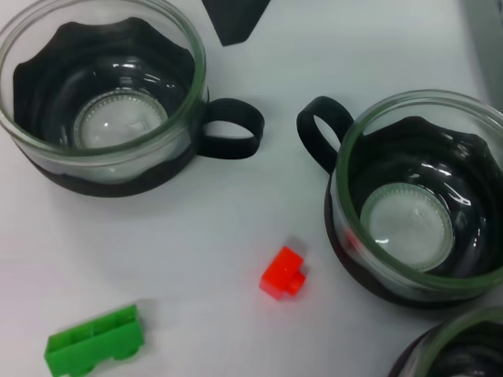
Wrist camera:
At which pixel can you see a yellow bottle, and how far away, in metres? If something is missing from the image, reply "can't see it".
can't see it

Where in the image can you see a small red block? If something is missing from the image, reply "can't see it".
(283, 271)

